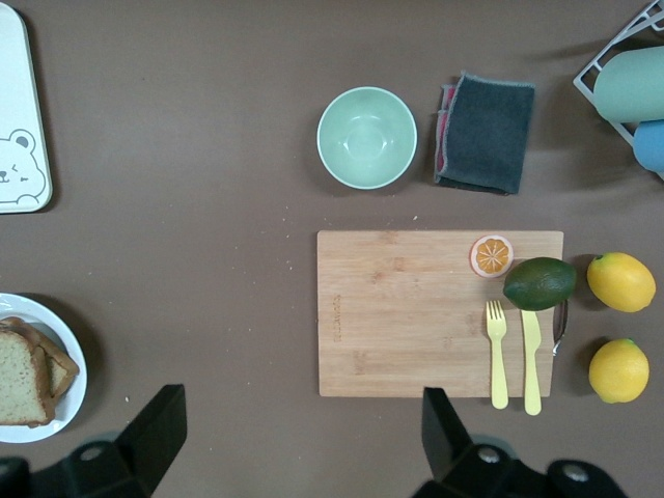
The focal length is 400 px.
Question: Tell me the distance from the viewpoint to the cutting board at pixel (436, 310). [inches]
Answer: about 21.6 in

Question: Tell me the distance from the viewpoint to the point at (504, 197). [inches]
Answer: about 21.2 in

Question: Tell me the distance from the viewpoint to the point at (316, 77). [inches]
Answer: about 20.6 in

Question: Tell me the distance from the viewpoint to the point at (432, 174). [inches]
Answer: about 21.2 in

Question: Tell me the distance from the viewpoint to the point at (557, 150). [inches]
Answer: about 20.8 in

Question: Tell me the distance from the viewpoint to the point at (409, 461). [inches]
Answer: about 23.6 in

